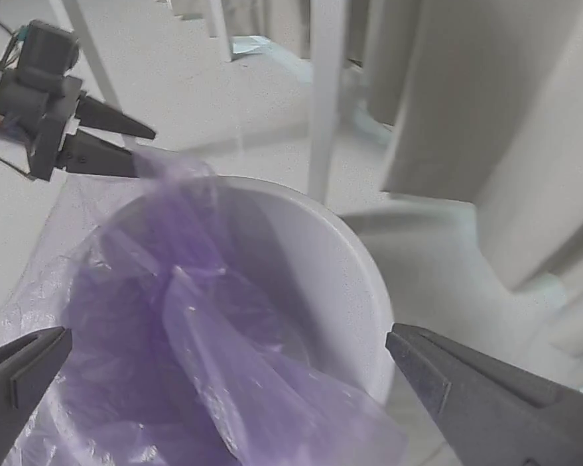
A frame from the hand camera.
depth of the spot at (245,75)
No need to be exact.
71 cm
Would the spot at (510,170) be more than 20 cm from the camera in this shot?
yes
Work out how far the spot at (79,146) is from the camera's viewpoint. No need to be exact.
19 cm
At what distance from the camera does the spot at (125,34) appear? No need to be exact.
83 cm
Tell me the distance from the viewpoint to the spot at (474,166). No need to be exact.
44 cm
